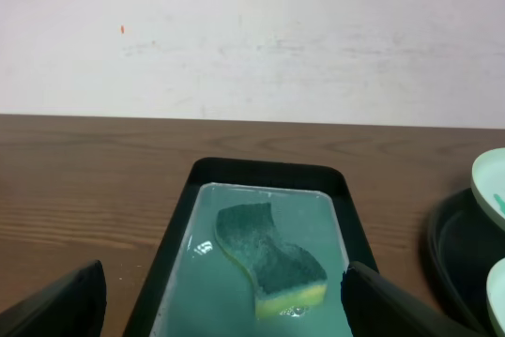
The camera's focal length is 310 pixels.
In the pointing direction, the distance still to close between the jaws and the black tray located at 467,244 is 18.9 centimetres.
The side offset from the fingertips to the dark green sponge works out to 5.6 centimetres to the right.
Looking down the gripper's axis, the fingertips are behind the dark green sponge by 13.9 centimetres.
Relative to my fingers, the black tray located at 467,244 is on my right.
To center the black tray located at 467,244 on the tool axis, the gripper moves 26.4 centimetres to the right and 14.5 centimetres down.
